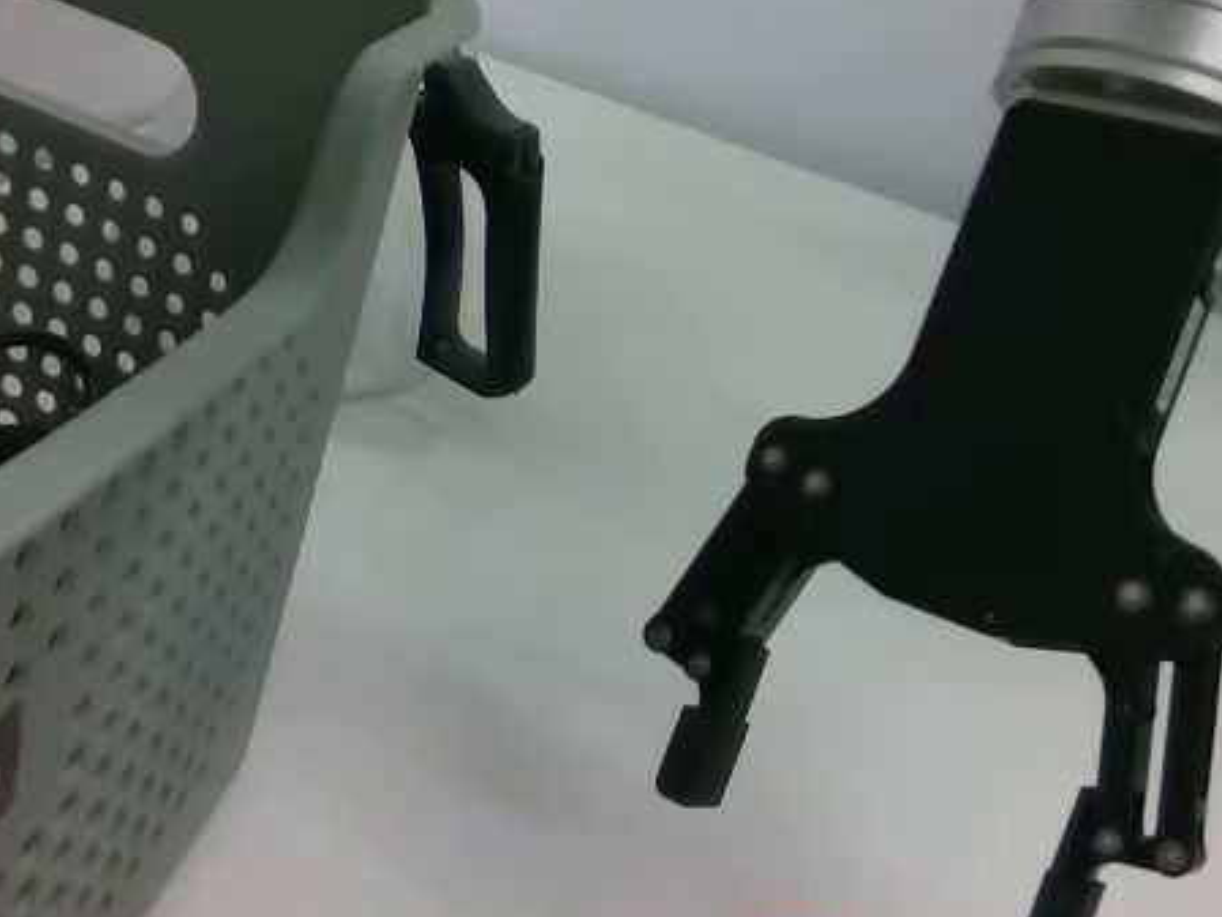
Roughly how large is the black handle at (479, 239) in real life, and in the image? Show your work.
Actual span ~ 11.1 cm
Edge pixels: (475, 60), (483, 395)
Apparent span = sqrt((483 - 475)**2 + (395 - 60)**2) = 335 px
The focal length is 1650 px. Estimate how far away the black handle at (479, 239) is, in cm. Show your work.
Distance from the camera = focal length * actual span / apparent span = 1650 * 11.1 / 335 = 54.7 cm
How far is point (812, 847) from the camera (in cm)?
43.3
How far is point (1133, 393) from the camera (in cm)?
29.8
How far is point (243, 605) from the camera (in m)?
0.332
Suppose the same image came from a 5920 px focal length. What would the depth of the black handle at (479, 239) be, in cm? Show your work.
Distance from the camera = focal length * actual span / apparent span = 5920 * 11.1 / 335 = 196.2 cm
